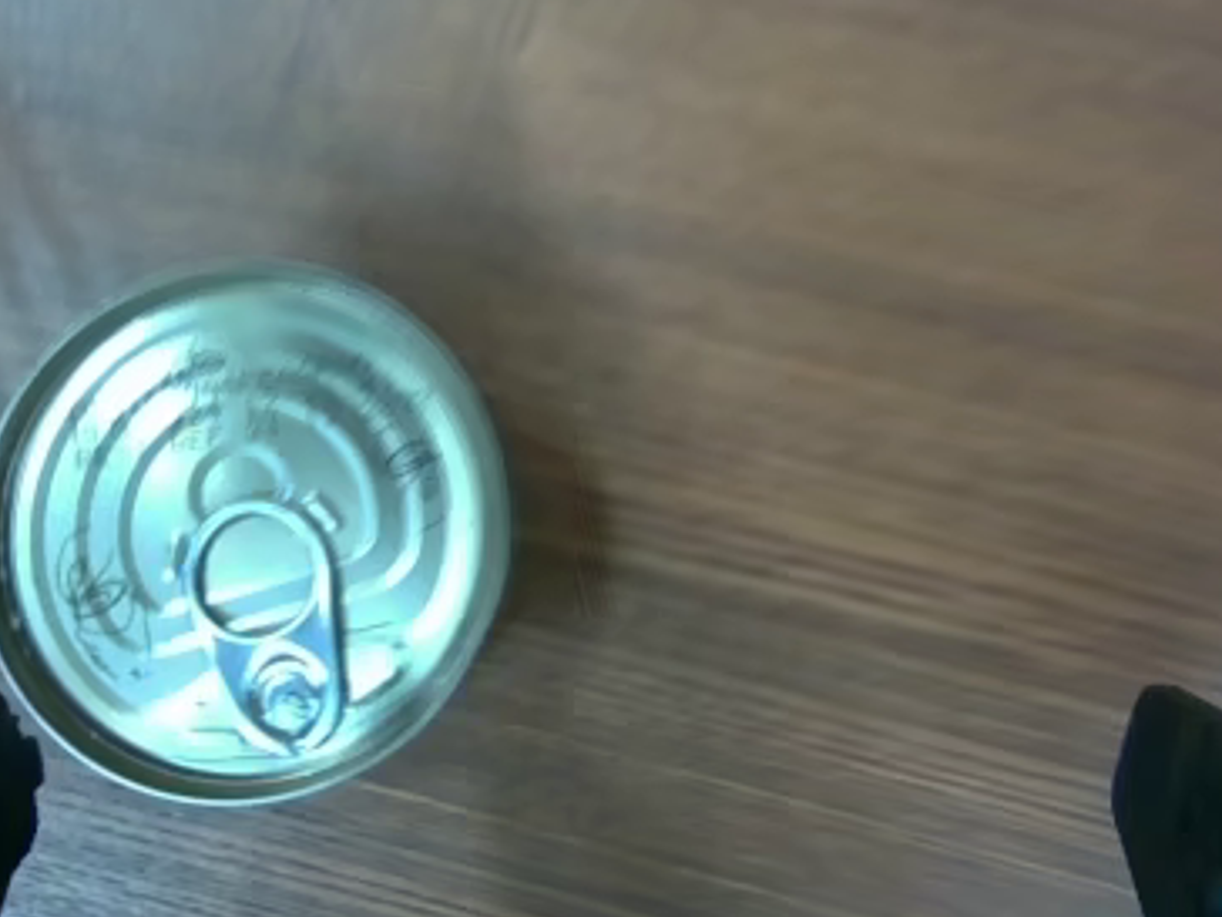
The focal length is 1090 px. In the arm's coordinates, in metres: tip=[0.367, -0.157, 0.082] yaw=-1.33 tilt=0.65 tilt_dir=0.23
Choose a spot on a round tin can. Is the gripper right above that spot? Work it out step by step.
Round tin can: pixel (250, 529)
Going straight down, the gripper lands at: (566, 668)
Error right in the picture ~ -0.045 m
Error up in the picture ~ 0.021 m
Picture right, in the arm's axes = (cos(yaw), sin(yaw)) = (cos(-1.33), sin(-1.33)) = (0.238, -0.971)
Picture up, in the arm's axes = (-sin(yaw), cos(yaw)) = (0.971, 0.238)
Move = error right * picture right + error up * picture up = -0.045 * (0.238, -0.971) + 0.021 * (0.971, 0.238) = (0.010, 0.049) m
Goal = tip + move = (0.367, -0.157) + (0.010, 0.049) = (0.377, -0.108) m
Length of the move = sqrt(0.010**2 + 0.049**2) = 0.050 m
Lined up (within 0.02 m)? 0.050 >= 0.02, so no
